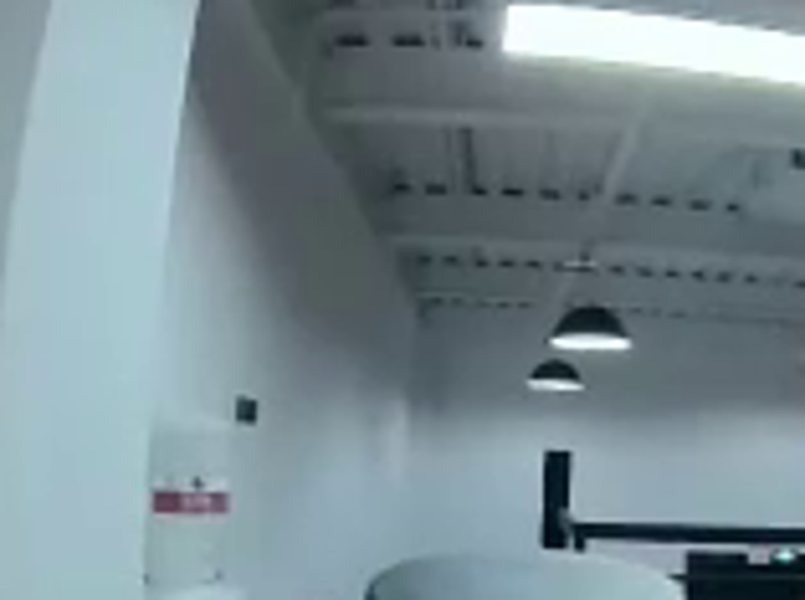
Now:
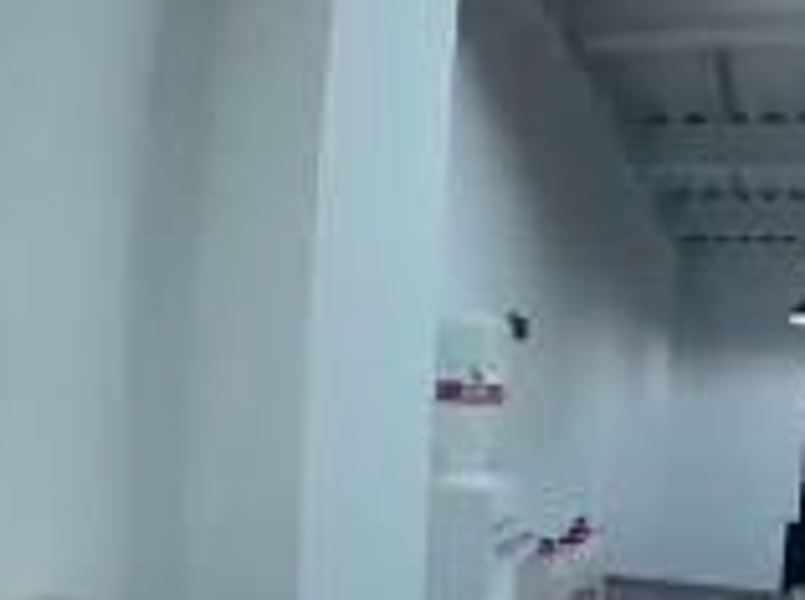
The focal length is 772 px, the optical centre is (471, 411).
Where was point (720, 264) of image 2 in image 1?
[458, 327]
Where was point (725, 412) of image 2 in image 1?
[462, 474]
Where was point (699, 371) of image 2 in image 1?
[437, 432]
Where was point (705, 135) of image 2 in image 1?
[446, 206]
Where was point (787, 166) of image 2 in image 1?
[525, 239]
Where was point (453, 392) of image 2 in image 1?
[171, 502]
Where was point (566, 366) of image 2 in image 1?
[298, 447]
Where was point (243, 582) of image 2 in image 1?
out of view
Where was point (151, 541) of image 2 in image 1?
out of view
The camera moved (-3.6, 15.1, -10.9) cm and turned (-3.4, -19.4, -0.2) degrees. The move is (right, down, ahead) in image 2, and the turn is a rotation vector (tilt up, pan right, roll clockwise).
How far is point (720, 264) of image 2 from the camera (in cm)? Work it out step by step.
In image 1: (458, 327)
Lens distortion: too large to triangulate
Depth ≈ 445.5 cm
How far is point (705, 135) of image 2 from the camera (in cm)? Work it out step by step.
In image 1: (446, 206)
Lens distortion: too large to triangulate
Depth ≈ 431.9 cm
